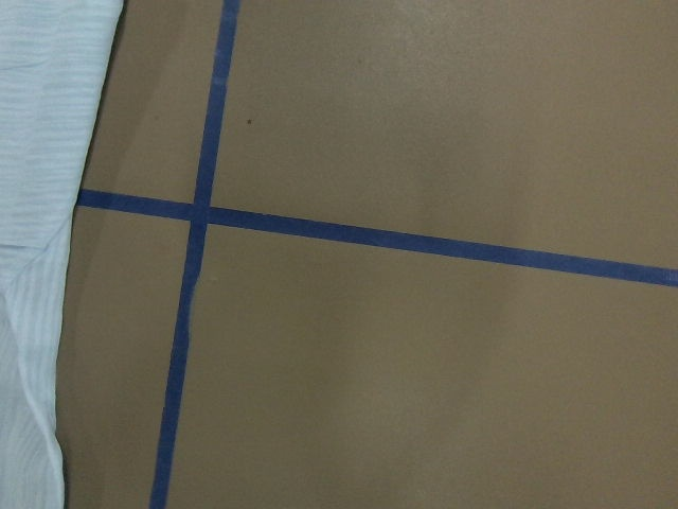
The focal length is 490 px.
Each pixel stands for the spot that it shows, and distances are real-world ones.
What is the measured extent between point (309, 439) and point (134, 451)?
0.103m

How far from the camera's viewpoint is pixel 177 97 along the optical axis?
0.287 m

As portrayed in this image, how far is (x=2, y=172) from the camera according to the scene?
0.281m

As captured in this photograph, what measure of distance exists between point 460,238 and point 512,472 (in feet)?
0.462

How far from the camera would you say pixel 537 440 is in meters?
0.287

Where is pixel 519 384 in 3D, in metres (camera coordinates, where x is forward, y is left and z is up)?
(0.287, -0.105, -0.077)

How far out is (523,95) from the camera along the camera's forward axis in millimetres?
287

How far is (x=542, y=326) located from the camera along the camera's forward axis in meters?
0.287

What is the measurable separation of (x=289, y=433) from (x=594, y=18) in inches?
11.88

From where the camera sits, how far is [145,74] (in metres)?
0.287

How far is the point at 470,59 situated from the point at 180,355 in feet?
0.796

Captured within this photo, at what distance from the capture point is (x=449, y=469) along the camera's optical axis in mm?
286

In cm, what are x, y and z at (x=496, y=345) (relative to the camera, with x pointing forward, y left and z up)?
(28.7, -9.1, -5.4)

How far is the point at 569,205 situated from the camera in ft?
0.941

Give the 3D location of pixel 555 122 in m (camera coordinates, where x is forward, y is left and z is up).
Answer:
(0.287, -0.126, 0.076)

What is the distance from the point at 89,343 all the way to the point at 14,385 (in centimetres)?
4.7

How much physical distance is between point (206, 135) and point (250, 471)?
0.649 feet

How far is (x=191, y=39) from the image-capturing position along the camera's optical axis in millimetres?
287
